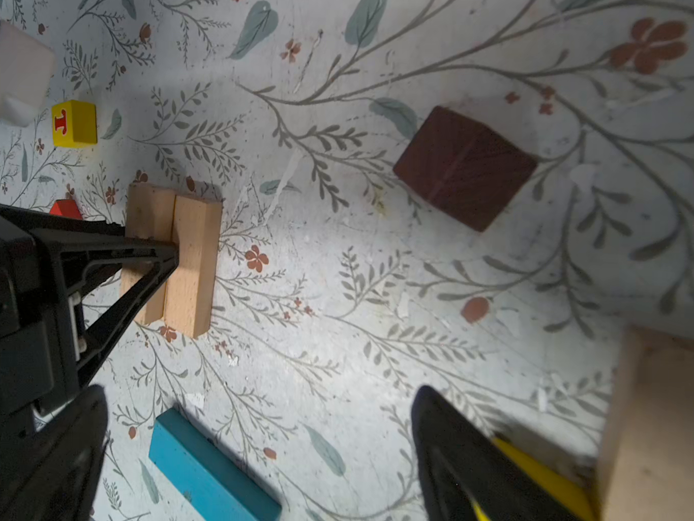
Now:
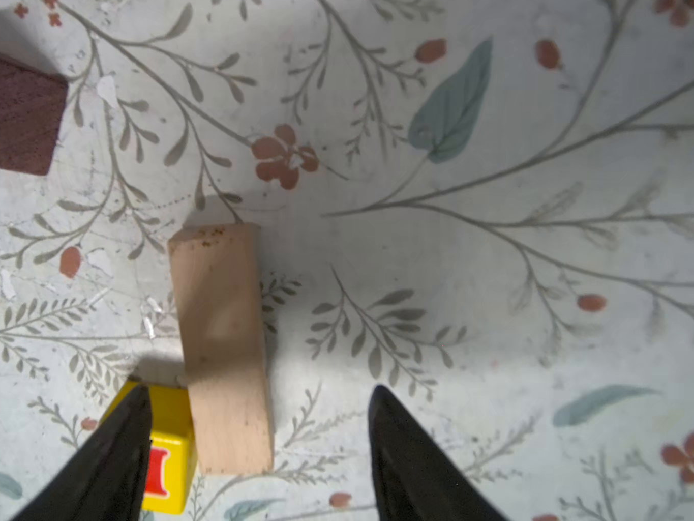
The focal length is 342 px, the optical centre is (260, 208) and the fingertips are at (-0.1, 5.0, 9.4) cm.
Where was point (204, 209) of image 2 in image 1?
[670, 315]
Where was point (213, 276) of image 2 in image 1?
out of view
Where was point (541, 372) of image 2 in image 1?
out of view
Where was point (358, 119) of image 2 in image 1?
out of view
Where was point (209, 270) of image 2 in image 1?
out of view
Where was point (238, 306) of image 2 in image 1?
out of view
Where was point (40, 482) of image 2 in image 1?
[365, 473]
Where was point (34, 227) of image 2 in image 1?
[450, 270]
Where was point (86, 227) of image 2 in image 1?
[505, 286]
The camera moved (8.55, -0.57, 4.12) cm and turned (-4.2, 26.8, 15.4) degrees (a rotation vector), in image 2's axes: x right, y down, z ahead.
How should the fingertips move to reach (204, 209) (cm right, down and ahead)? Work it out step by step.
In image 1: (670, 315)
Lens distortion: small
With the camera's turn undone = (670, 315) rotated by (4.2, -26.8, -15.4) degrees = (413, 200)
Shift in x = 413 − 204 = 209 px
Pixels from centre = 413 − 260 = 153 px
Depth = (focal length × move right − pixels from centre × move ahead) / shift = (342 × 8.55 − 153 × 4.12) / 209 = (2924.1 − 630.36) / 209 = 2293.74 / 209 = 11.0 cm
Right of the camera = (x − centre x) × depth / focal length = (204 − 260) × 11.0 / 342 = -1.8 cm
Down from the camera = (y − centre y) × depth / focal length = (209 − 208) × 11.0 / 342 = 0.0 cm
From the fingertips = (right, down, depth) − fingertips = (-1.8, 0.0, 11.0) − (-0.1, 5.0, 9.4) = (-1.7, -5.0, 1.6) cm
If I closed now, would that point be between the fingertips? no
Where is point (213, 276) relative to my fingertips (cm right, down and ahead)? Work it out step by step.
In image 1: out of view, so can't triangulate
Depth ≈ 9.9 cm
Right of the camera ≈ -1.4 cm
Down from the camera ≈ 1.8 cm
From the fingertips = (right, down, depth) − fingertips = (-1.4, 1.8, 9.9) − (-0.1, 5.0, 9.4) = (-1.3, -3.2, 0.5) cm
If I closed now, would that point be between the fingertips? no
